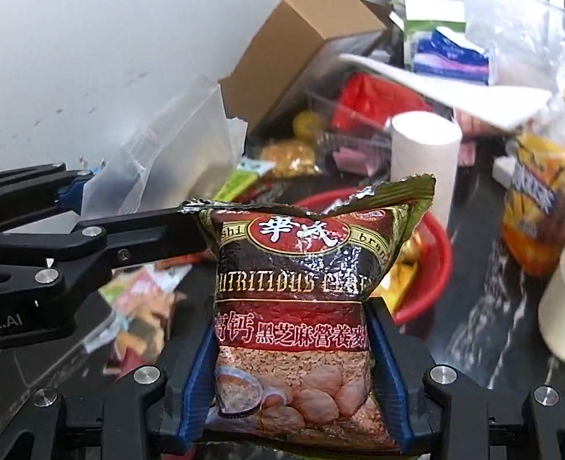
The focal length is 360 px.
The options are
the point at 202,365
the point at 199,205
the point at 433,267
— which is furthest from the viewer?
the point at 433,267

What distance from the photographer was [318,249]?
91 mm

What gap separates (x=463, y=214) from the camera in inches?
16.17

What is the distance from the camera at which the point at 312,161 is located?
519 millimetres

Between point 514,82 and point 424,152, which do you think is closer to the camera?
point 424,152

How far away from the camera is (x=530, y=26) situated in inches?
17.18

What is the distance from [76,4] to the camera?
335 millimetres

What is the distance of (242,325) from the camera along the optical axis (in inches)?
3.43

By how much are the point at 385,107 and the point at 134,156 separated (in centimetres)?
44.0

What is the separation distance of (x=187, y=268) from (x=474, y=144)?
477mm

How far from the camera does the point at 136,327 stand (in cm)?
32.6

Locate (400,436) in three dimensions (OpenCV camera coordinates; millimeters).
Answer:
(25, 45, 65)

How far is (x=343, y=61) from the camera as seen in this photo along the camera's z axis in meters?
0.513

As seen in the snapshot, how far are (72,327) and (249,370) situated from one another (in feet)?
0.166

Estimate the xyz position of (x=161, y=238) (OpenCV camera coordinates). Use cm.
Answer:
(-4.1, 0.3, 11.8)

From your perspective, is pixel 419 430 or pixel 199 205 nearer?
pixel 419 430

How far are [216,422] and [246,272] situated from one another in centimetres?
4.3

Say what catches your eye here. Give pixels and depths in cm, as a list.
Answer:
- orange drink bottle [548,192]: 26.1 cm
- paper roll [423,157]: 31.9 cm
- zip bag [175,152]: 12.2 cm
- red basket [431,257]: 30.4 cm
